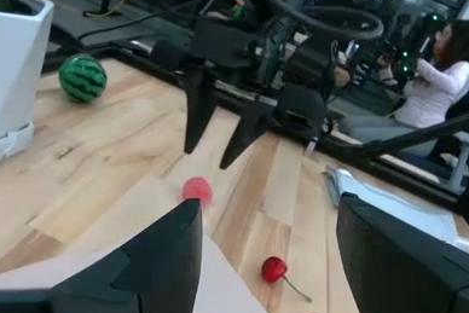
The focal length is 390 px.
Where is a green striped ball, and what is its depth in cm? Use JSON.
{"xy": [80, 73], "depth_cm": 51.0}
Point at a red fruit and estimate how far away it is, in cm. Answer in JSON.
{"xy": [273, 266], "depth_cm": 35.7}
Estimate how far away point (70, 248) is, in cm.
30.5
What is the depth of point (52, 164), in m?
0.388
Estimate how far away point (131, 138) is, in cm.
49.7
